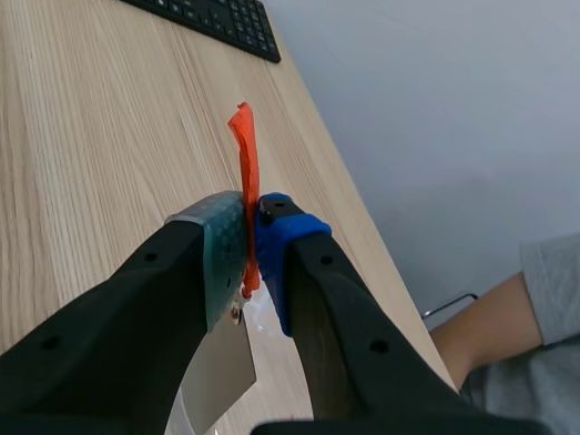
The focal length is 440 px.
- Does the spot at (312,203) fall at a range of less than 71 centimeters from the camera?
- Yes.
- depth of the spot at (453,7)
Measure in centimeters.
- It's 65.1 centimeters away.
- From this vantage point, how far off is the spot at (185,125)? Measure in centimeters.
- I'd estimate 41.4 centimeters.
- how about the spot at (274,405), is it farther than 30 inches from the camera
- No.
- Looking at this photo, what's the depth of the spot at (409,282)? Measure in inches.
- Close to 40.9 inches.
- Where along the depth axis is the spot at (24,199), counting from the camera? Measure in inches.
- Roughly 10.8 inches.
